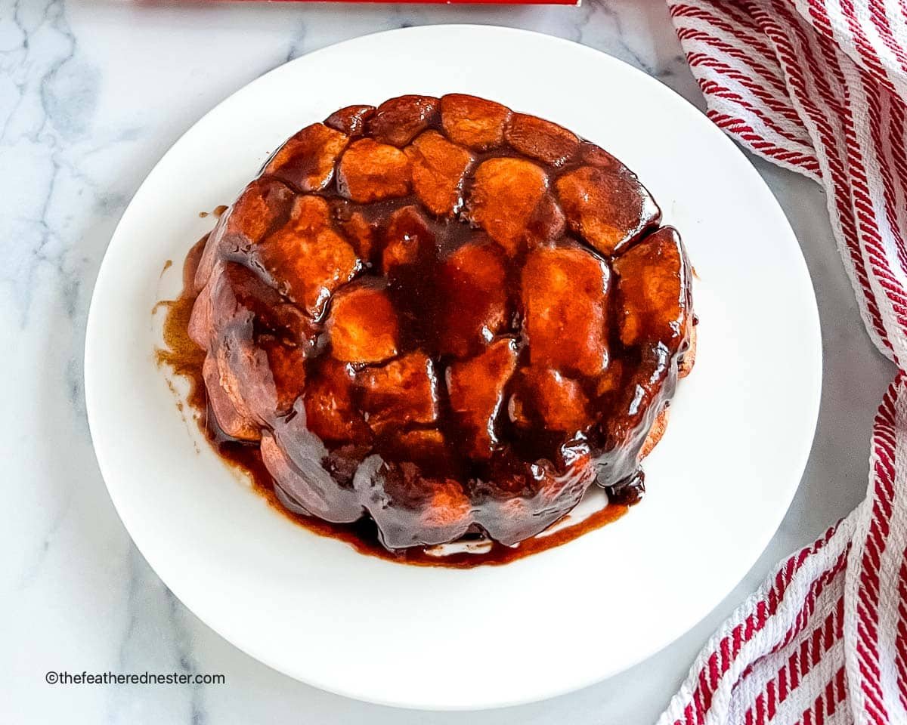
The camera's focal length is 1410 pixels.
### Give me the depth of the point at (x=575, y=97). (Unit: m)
about 0.695 m

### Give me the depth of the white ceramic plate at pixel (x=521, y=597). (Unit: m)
about 0.623 m

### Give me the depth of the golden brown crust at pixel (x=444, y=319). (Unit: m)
about 0.576 m

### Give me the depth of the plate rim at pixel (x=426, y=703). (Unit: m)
about 0.605 m

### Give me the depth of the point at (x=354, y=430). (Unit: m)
about 0.575 m

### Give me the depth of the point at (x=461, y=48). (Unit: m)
about 0.697 m

